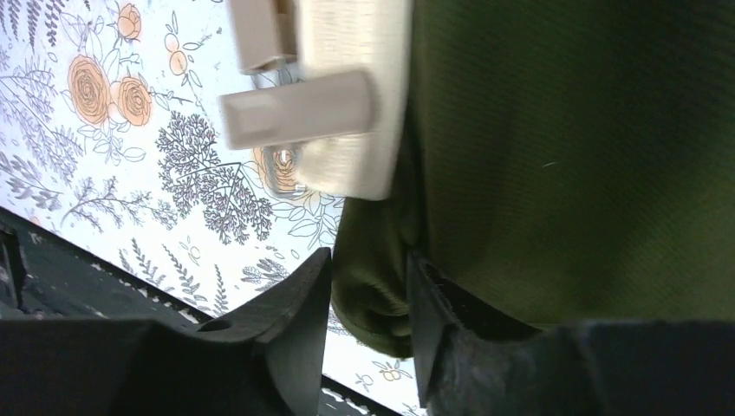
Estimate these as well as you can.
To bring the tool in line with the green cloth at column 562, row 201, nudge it right.
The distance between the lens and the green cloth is 0.123 m.
